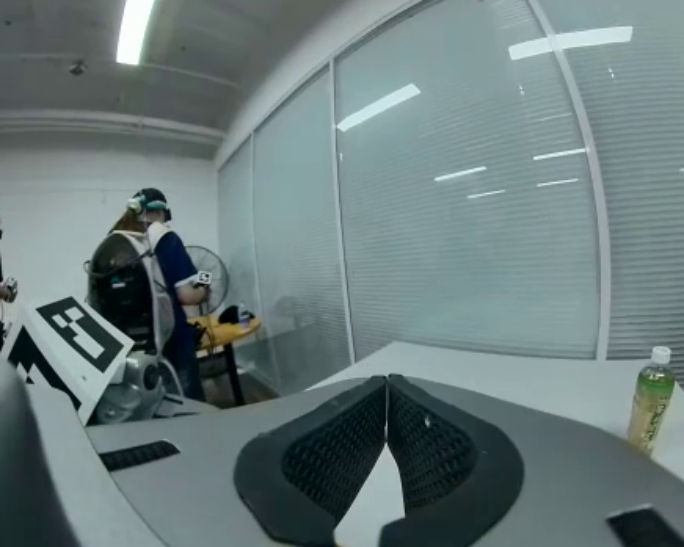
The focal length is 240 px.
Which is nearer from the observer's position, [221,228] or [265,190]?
[265,190]

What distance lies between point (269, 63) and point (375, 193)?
75.47 inches

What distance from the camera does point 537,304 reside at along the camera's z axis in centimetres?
60.3

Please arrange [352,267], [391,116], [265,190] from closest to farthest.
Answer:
[391,116] → [352,267] → [265,190]

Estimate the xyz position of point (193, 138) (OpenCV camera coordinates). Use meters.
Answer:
(-1.814, -1.558, 2.419)

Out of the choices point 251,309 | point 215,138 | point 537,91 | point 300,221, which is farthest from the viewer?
point 215,138

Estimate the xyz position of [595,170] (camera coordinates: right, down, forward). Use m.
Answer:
(0.733, -0.306, 0.419)

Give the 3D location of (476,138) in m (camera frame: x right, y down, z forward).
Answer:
(0.468, -0.488, 0.686)

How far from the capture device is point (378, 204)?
3.380ft

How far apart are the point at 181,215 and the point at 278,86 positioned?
72.59 inches

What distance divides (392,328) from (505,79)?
3.664ft

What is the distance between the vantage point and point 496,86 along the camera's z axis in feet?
1.944

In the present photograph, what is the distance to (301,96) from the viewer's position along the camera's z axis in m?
1.404

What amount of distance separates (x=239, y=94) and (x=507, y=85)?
107.89 inches

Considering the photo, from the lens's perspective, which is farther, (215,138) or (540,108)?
(215,138)

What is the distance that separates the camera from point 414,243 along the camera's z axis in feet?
3.017

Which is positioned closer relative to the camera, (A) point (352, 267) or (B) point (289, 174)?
(A) point (352, 267)

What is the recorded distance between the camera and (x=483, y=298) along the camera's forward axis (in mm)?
736

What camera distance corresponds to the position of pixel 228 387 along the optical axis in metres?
2.216

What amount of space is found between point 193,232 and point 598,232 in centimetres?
333.2

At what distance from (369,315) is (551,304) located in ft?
2.554

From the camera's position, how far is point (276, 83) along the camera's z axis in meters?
1.629

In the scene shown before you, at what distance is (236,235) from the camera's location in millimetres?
2292
